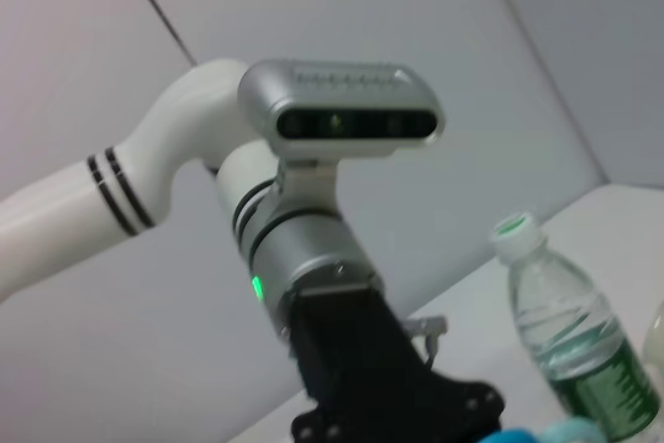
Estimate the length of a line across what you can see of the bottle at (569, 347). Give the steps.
True size ≈ 5.6 cm
Endpoints: (539, 367), (616, 318)
Size in the image = √((616 − 539)² + (367 − 318)²) = 91 px
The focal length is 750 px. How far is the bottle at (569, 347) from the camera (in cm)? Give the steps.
Distance from the camera = focal length × true size / size in the image = 750 × 5.6 / 91 = 46.2 cm
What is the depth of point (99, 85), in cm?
80.2
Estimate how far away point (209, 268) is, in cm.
84.8
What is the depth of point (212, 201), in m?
0.84
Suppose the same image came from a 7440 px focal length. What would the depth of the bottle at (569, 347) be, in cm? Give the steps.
Distance from the camera = focal length × true size / size in the image = 7440 × 5.6 / 91 = 457.8 cm
